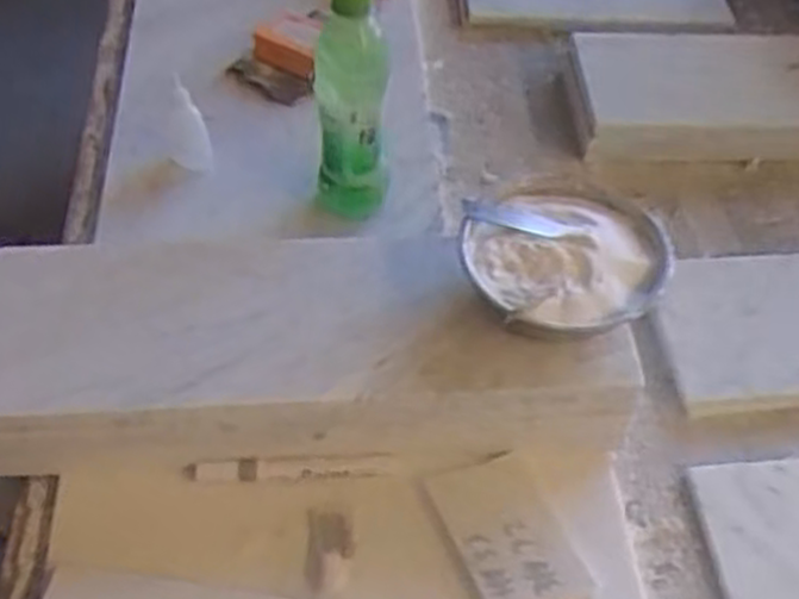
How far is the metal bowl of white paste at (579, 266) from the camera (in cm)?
67.1
